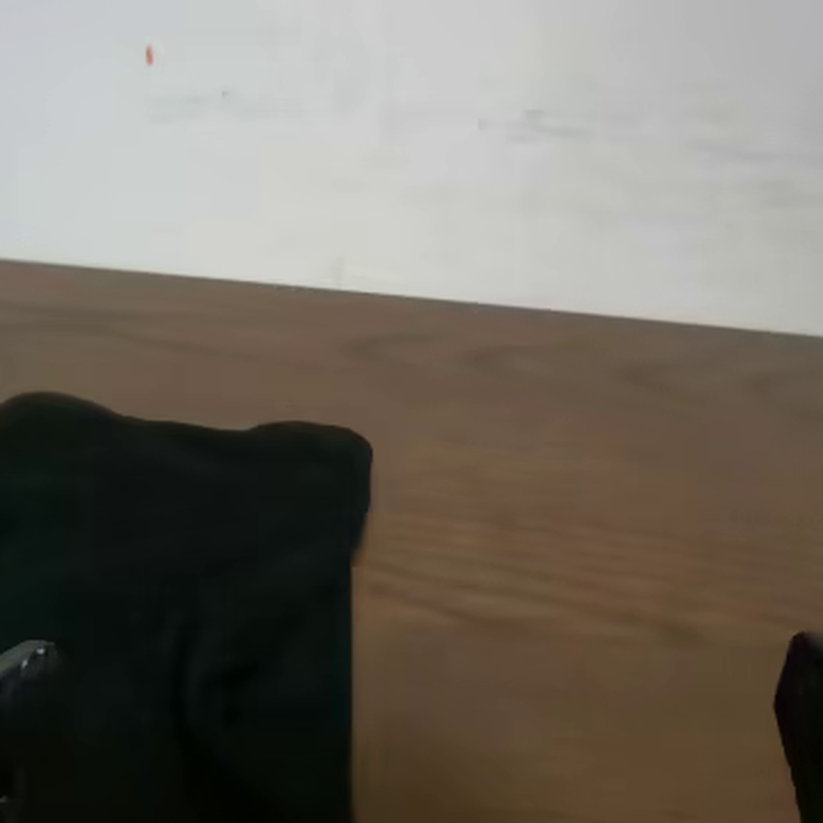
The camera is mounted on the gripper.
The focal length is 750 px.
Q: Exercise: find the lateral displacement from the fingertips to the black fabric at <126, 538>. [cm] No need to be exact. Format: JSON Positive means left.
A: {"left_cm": 11}
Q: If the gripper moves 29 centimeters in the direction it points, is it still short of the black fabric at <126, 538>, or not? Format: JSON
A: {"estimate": false}
